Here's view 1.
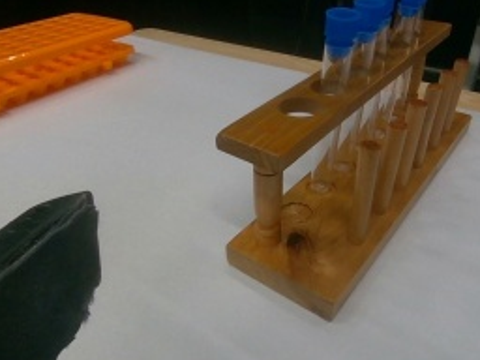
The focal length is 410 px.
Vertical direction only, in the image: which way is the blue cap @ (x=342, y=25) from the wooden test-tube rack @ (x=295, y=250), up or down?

up

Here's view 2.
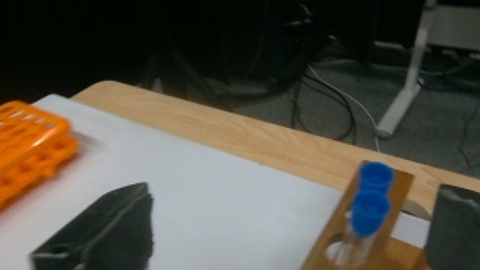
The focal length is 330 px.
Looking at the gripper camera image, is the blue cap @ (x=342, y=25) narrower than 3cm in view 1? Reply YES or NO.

YES.

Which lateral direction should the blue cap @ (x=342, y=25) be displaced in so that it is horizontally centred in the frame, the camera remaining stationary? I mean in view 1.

left

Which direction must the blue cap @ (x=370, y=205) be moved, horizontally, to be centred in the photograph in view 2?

left

